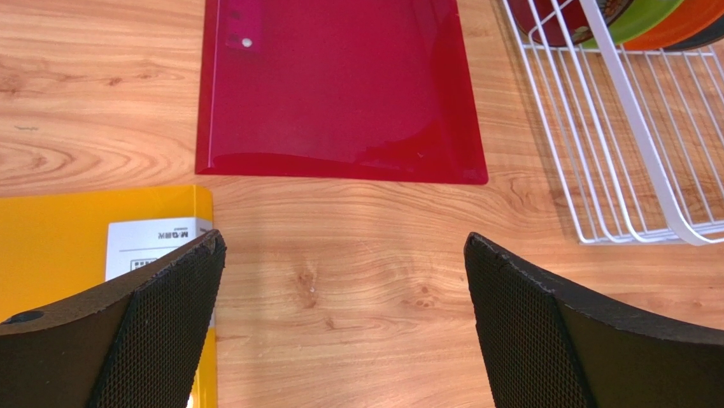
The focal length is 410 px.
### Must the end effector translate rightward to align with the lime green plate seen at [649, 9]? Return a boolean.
True

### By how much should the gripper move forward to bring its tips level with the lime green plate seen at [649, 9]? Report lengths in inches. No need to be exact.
Roughly 11 inches

